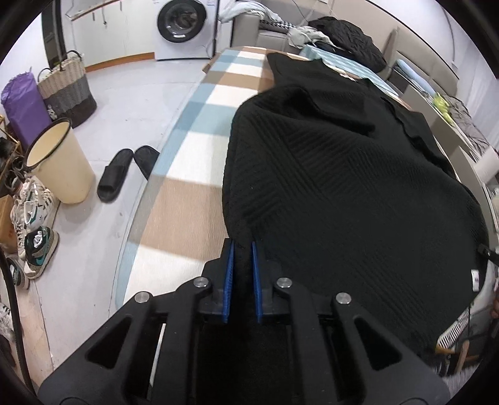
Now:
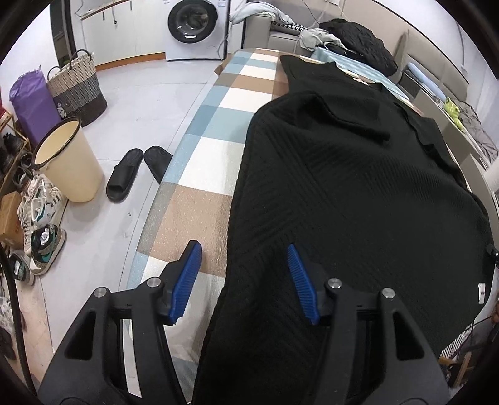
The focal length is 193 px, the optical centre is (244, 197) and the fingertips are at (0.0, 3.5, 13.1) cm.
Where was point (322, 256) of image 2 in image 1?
[306, 238]
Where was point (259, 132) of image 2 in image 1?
[244, 120]
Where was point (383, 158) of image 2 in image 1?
[368, 145]
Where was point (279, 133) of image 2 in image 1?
[263, 121]
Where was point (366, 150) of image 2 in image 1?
[349, 140]
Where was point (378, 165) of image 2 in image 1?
[362, 151]
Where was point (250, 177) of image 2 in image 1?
[237, 161]
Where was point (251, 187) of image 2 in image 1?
[238, 171]
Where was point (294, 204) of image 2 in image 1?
[278, 186]
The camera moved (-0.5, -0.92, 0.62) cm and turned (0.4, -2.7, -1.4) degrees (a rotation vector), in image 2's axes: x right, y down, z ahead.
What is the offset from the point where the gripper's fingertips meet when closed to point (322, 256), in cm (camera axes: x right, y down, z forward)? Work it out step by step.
In image 1: (306, 238)
Lens distortion: too large to triangulate
Depth ~ 14.0 cm
Right of the camera ~ 6.3 cm
Down from the camera ~ 4.7 cm
Offset = (right, down, depth) - fingertips = (6.3, 4.7, 14.0) - (0.0, 3.5, 13.1) = (6.3, 1.2, 0.9) cm
Would the fingertips close on that exact spot? no
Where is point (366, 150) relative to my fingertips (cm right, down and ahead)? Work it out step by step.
In image 1: (349, 140)
Lens distortion: too large to triangulate
Depth ~ 18.8 cm
Right of the camera ~ 14.2 cm
Down from the camera ~ -5.5 cm
Offset = (right, down, depth) - fingertips = (14.2, -5.5, 18.8) - (0.0, 3.5, 13.1) = (14.2, -9.0, 5.7) cm
Would the fingertips close on that exact spot? no
